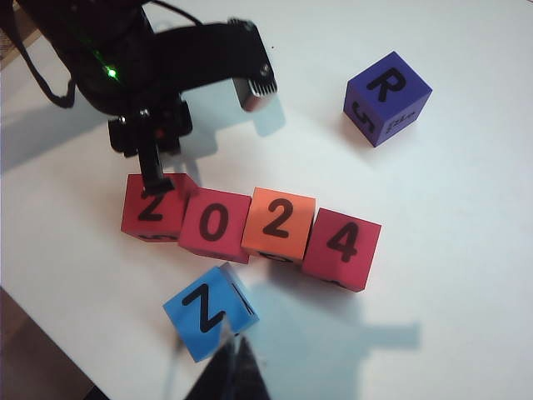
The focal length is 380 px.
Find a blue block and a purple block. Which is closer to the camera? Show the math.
Blue block: pixel (208, 311), depth ≈ 28.5 cm
Purple block: pixel (388, 97), depth ≈ 32.1 cm
Depths: 28.5 < 32.1
Closer: blue block
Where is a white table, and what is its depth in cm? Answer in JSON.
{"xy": [465, 250], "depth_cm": 32.9}
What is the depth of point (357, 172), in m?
0.358
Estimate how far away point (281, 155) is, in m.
0.370
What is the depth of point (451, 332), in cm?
31.1
